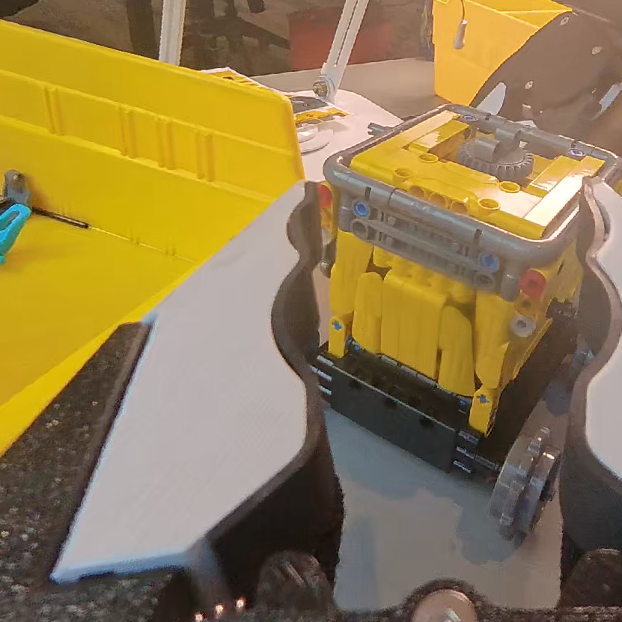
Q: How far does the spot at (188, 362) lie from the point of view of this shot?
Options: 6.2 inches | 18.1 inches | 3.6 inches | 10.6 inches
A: 3.6 inches
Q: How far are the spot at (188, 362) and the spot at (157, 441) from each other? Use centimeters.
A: 1.4 centimeters
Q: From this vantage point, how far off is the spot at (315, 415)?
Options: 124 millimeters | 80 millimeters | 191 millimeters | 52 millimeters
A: 80 millimeters
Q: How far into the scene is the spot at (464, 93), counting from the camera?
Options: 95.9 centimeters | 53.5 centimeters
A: 53.5 centimeters
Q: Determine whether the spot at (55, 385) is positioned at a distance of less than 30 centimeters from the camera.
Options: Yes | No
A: Yes
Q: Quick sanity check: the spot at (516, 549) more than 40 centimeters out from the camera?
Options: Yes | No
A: No
